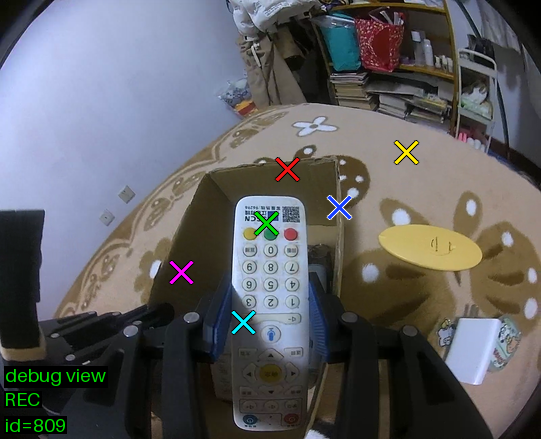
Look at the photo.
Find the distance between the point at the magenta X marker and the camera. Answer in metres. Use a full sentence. Seen from the camera, the point at the magenta X marker lies at a depth of 0.186 m.
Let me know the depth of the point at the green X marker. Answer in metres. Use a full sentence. The distance from the camera to the point at the green X marker is 0.121 m.
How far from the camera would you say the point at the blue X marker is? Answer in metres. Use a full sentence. The point at the blue X marker has a depth from the camera of 0.141 m.
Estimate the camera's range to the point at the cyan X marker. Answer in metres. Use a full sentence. The picture puts the point at the cyan X marker at a depth of 0.100 m.
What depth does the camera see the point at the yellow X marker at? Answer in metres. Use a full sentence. From the viewpoint of this photo, the point at the yellow X marker is 0.282 m away.
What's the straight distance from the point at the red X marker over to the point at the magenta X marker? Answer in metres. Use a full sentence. A string stretched from the point at the red X marker to the point at the magenta X marker would measure 0.142 m.
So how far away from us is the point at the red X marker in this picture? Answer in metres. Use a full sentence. The point at the red X marker appears at a camera distance of 0.192 m.
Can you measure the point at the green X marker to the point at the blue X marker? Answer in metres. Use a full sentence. A straight line from the point at the green X marker to the point at the blue X marker would be 0.057 m long.
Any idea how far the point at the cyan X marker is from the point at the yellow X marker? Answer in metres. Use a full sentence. The vector from the point at the cyan X marker to the point at the yellow X marker has a length of 0.352 m.
